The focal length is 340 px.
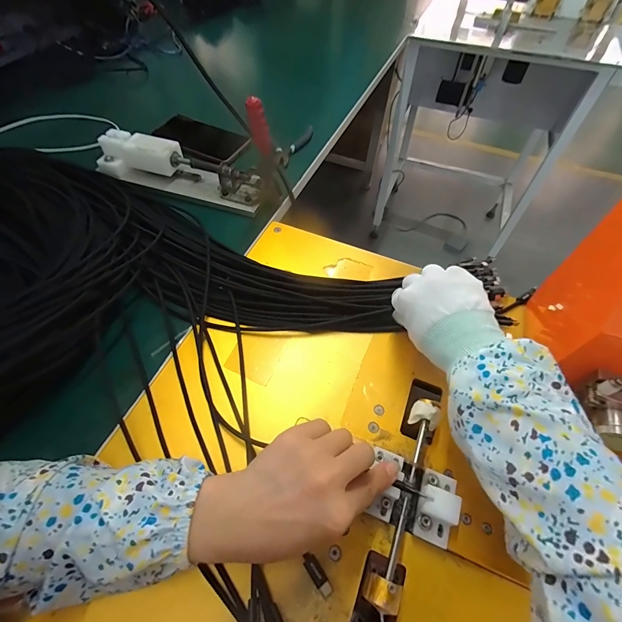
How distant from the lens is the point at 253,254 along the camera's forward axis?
42.4 cm

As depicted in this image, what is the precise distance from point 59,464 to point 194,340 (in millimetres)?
145

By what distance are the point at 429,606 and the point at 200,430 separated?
0.720 feet

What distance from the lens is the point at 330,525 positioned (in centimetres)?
20.2

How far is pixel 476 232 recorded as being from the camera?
1.681 m

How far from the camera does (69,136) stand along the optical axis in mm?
640

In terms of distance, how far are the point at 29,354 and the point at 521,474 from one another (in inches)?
14.96

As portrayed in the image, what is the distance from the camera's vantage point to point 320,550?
0.257 metres

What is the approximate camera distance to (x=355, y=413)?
0.319 metres

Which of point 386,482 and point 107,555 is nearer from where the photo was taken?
point 107,555

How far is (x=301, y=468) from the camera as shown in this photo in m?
0.219

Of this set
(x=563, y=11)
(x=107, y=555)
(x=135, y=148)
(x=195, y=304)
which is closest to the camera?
(x=107, y=555)

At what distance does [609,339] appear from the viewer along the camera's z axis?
0.255 metres

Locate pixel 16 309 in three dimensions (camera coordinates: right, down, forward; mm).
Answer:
(-262, -1, 298)

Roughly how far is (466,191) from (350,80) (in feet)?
2.452

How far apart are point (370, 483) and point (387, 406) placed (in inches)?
3.66

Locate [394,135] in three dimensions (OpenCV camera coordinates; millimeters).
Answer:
(285, -604, 1150)

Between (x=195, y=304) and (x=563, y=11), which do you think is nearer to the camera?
(x=195, y=304)

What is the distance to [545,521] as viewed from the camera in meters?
0.185

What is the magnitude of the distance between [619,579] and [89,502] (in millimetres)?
288

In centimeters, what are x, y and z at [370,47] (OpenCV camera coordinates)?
(23.4, -103.0, 130.9)

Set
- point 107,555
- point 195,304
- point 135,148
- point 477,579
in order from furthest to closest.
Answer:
1. point 135,148
2. point 195,304
3. point 477,579
4. point 107,555

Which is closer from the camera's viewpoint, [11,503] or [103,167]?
[11,503]
